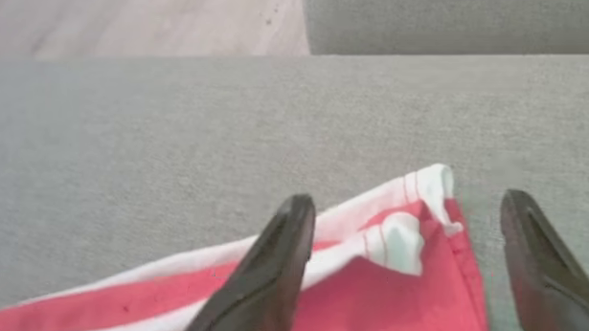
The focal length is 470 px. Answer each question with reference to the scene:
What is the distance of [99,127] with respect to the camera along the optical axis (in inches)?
11.89

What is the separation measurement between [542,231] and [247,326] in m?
0.055

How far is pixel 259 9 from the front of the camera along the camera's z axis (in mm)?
977

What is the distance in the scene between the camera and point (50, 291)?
23.5cm

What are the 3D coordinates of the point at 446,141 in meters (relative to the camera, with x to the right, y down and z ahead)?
(0.065, -0.011, 0.194)

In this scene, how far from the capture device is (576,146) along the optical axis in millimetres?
167

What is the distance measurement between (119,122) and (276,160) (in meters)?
0.117

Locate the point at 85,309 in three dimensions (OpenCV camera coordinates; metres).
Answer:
(-0.076, 0.054, 0.195)

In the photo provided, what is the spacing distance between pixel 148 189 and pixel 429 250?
0.147 m

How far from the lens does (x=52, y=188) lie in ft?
0.918

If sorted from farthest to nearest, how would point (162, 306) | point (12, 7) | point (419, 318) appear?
point (12, 7) > point (162, 306) > point (419, 318)

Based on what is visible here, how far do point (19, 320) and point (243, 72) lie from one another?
0.162 m

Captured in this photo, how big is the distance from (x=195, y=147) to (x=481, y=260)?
156 millimetres

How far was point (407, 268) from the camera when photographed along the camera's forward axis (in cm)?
14.9

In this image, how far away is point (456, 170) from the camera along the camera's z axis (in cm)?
18.3

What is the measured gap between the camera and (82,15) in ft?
4.088

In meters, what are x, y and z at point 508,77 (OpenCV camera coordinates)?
(0.099, -0.042, 0.207)

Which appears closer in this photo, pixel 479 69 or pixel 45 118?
pixel 479 69

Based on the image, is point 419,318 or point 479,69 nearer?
point 419,318

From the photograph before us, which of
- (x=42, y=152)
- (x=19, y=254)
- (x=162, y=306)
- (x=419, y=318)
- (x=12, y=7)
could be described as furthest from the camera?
(x=12, y=7)

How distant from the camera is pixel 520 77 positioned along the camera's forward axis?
20.4 cm

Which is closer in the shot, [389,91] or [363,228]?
[363,228]

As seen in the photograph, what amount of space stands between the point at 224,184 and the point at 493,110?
0.416 feet
